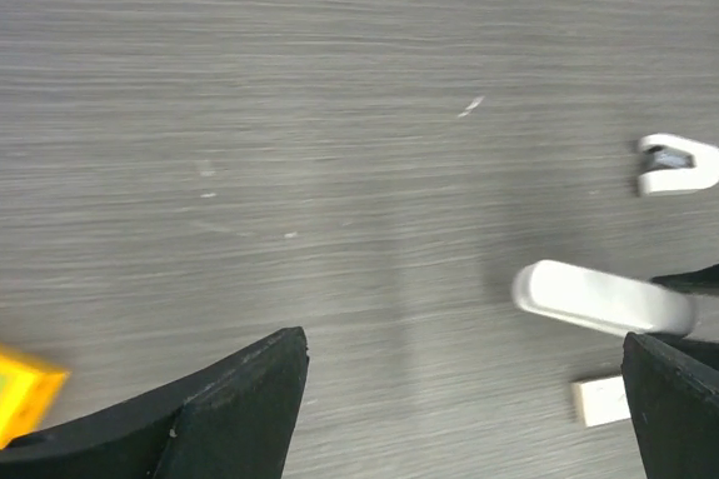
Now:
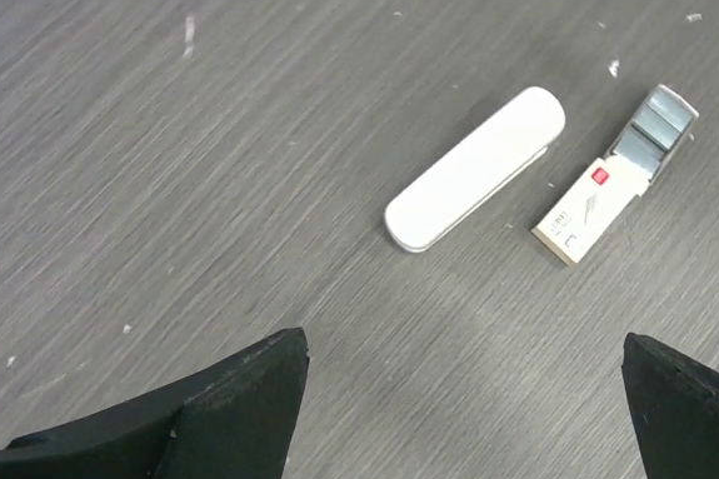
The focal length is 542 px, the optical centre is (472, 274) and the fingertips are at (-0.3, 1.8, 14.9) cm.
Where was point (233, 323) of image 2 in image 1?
[353, 286]
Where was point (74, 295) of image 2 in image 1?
[280, 189]
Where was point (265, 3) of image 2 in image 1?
[525, 125]
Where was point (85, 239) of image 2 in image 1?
[315, 164]
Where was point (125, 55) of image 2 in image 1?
[427, 87]
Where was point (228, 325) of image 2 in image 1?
[349, 285]
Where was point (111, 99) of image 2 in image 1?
[399, 103]
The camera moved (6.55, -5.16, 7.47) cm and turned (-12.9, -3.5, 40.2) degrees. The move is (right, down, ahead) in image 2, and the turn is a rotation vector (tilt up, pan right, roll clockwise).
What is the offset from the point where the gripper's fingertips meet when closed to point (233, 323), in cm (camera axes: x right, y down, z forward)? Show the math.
In image 1: (353, 286)
Lens distortion: small
Without the rotation = (353, 286) rotated by (12.9, 3.5, -40.2) degrees = (379, 236)
Disparity in x = 379 − 233 = 146 px
Pixels from centre = 379 − 472 = -93 px
Depth = (focal length × move right − pixels from centre × move ahead) ÷ disparity = (542 × 6.55 − (-93) × 7.47) ÷ 146 = (3550.1 − (-694.71)) ÷ 146 = 4244.81 ÷ 146 = 29.1 cm
Right of the camera = (x − centre x) × depth ÷ focal length = (233 − 472) × 29.1 ÷ 542 = -12.8 cm
Down from the camera = (y − centre y) × depth ÷ focal length = (323 − 274) × 29.1 ÷ 542 = 2.6 cm
From the fingertips = (right, down, depth) − fingertips = (-12.8, 2.6, 29.1) − (-0.3, 1.8, 14.9) = (-12.5, 0.8, 14.2) cm
Between the fingers? no
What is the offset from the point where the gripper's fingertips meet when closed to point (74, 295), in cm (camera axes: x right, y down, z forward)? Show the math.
In image 1: (280, 189)
Lens distortion: small
Without the rotation = (280, 189) rotated by (12.9, 3.5, -40.2) degrees = (258, 210)
Disparity in x = 258 − 74 = 184 px
Pixels from centre = 258 − 472 = -214 px
Depth = (focal length × move right − pixels from centre × move ahead) ÷ disparity = (542 × 6.55 − (-214) × 7.47) ÷ 184 = (3550.1 − (-1598.58)) ÷ 184 = 5148.68 ÷ 184 = 28.0 cm
Right of the camera ≈ -20.8 cm
Down from the camera ≈ 1.1 cm
From the fingertips = (right, down, depth) − fingertips = (-20.8, 1.1, 28.0) − (-0.3, 1.8, 14.9) = (-20.5, -0.7, 13.1) cm
Between the fingers? no
